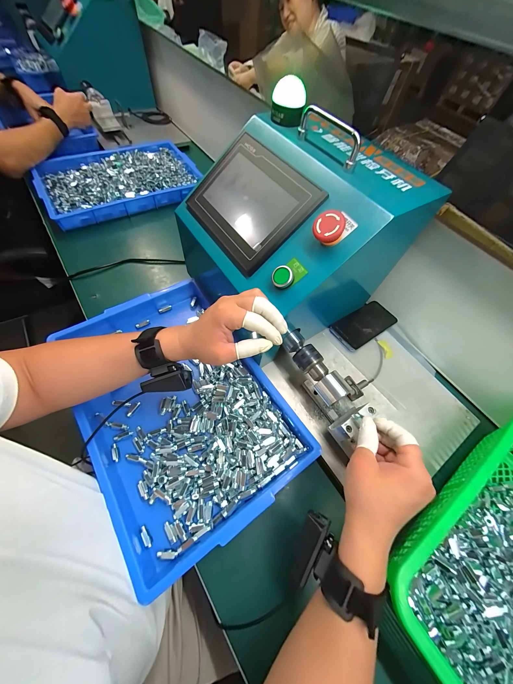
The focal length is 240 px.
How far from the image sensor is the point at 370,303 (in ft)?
1.796

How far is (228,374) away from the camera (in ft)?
1.471

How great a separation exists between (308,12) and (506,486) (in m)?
1.950

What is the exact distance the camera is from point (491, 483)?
0.411 meters

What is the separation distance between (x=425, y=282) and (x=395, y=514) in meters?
0.410

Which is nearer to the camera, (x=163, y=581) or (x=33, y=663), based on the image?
(x=33, y=663)

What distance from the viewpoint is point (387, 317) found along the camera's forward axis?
519 millimetres

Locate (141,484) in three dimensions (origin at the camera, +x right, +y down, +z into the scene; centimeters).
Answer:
(-17.1, 21.2, 35.2)

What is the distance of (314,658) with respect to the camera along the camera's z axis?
22.3 cm

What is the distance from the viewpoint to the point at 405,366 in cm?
47.8

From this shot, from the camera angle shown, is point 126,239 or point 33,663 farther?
point 126,239

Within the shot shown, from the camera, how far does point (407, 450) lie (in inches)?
10.50

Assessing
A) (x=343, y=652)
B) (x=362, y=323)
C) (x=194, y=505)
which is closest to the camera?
(x=343, y=652)

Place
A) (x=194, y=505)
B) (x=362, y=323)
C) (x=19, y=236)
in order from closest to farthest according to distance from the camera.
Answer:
(x=194, y=505) < (x=362, y=323) < (x=19, y=236)

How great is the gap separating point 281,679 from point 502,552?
0.344 m

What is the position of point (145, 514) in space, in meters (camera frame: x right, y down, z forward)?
(-0.157, 0.245, 0.337)

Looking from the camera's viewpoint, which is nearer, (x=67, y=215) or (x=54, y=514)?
(x=54, y=514)

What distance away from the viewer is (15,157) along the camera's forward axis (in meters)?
0.629

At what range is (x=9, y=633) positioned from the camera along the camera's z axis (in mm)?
150

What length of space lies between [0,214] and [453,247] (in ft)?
3.930

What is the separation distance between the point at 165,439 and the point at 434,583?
0.416 meters

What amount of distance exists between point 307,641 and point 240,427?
23.5 cm

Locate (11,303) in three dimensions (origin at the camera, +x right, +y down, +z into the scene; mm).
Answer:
(-869, -137, 839)
